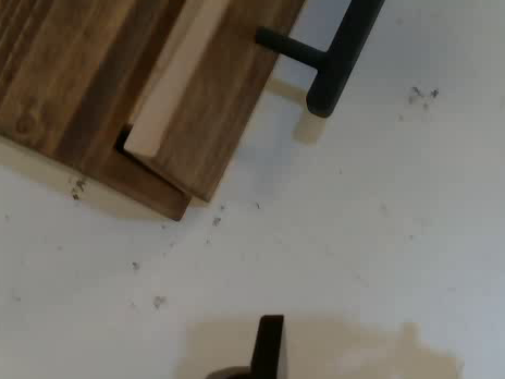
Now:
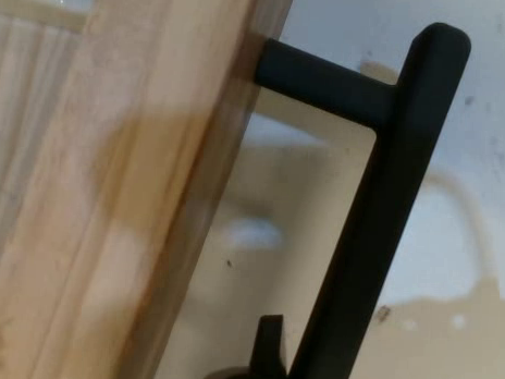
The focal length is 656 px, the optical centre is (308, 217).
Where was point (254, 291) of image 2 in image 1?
out of view
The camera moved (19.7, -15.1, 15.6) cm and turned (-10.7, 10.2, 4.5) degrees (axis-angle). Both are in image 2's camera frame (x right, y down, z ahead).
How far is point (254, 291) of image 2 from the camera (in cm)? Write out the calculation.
Match in image 1: out of view, so can't triangulate
Depth ≈ 25.2 cm
